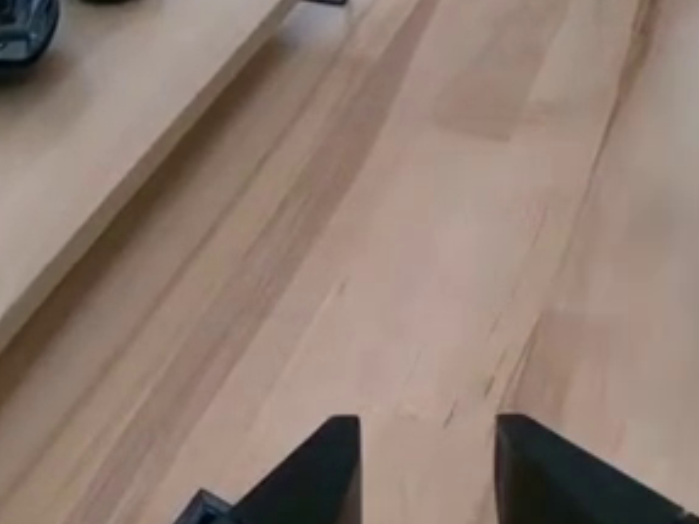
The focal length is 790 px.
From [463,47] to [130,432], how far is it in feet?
1.001

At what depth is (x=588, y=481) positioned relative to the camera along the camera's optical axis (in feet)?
0.262

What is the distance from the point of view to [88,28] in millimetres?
431

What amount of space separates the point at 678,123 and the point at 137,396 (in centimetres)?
31.4

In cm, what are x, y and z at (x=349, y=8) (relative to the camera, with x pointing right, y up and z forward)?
(0.0, 16.2, 52.0)

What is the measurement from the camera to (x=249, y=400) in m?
0.321

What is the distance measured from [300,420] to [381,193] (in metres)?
0.136

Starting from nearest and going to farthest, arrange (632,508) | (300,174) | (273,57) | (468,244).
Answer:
1. (632,508)
2. (468,244)
3. (300,174)
4. (273,57)

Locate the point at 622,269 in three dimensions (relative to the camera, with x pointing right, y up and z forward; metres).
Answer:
(0.125, -0.004, 0.360)

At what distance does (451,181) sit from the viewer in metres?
0.405

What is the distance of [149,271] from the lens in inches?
14.61

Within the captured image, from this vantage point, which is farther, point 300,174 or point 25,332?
point 300,174

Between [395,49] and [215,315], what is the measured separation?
222 millimetres

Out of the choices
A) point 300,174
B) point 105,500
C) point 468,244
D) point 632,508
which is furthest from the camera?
point 300,174

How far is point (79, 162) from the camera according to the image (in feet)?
1.170

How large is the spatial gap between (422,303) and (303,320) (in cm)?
5.4

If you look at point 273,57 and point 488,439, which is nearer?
point 488,439

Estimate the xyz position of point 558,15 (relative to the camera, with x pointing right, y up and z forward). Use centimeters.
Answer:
(13.2, 15.4, 50.6)

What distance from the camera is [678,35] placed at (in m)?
0.486

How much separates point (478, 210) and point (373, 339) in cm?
9.4

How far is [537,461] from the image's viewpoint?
0.280 ft

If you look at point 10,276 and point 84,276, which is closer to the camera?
point 10,276

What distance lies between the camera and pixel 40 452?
30.8 cm
